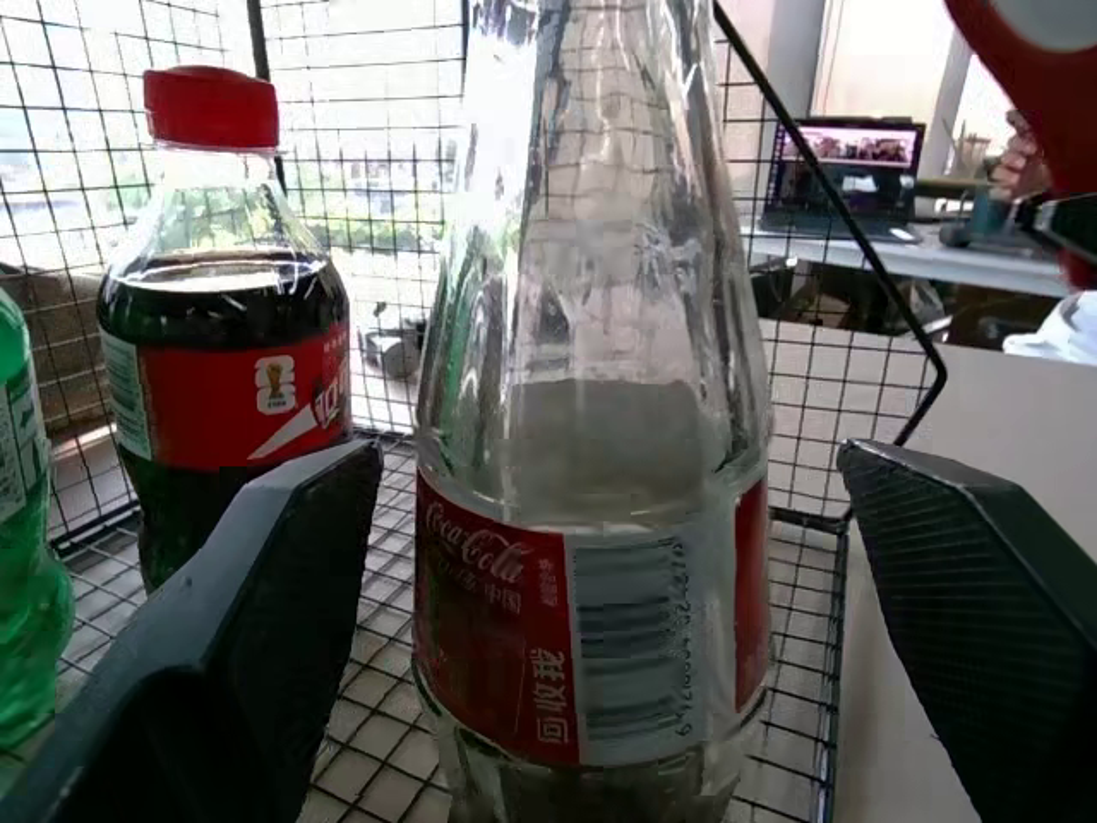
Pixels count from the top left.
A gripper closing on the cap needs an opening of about 1.8 centimetres.
